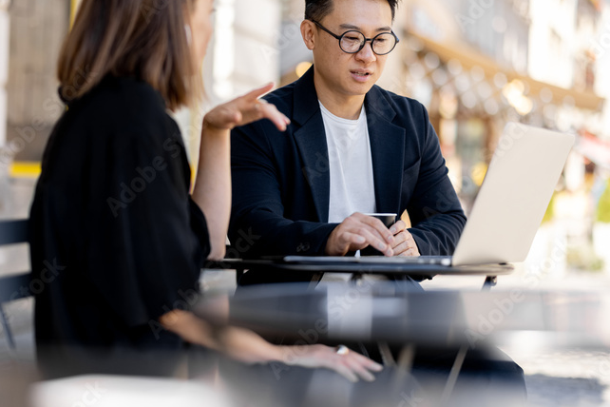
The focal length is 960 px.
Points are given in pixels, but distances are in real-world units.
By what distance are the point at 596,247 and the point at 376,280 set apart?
1010 centimetres

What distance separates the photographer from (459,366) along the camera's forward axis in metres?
2.49

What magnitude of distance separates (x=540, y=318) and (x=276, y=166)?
3.78 ft

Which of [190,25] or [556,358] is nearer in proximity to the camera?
[190,25]

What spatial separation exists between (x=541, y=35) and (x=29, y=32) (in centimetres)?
3781

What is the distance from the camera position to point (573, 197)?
15871 mm

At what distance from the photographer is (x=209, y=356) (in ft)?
5.84

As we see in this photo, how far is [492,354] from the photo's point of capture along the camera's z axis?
2547 mm

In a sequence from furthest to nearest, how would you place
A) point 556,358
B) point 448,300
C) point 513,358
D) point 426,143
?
point 556,358 > point 426,143 > point 513,358 > point 448,300

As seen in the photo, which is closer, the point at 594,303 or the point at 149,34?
the point at 149,34

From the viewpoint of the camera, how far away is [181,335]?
69.8 inches

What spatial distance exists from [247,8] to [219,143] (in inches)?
332

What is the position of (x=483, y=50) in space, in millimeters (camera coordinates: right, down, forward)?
(5555, -4767, 30302)

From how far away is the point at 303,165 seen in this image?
291 centimetres

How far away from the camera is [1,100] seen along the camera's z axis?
238 inches

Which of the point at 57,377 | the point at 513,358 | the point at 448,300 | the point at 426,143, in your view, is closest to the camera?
the point at 57,377

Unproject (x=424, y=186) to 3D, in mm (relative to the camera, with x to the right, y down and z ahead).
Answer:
(393, -56, 3216)

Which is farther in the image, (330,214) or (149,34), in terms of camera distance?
(330,214)

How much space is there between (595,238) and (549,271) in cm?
92

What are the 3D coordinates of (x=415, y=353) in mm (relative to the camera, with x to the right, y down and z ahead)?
(254, 344, 2261)

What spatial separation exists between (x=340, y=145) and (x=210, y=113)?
1081 mm

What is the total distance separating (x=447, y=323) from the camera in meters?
1.80

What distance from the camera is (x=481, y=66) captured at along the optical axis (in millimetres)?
18054
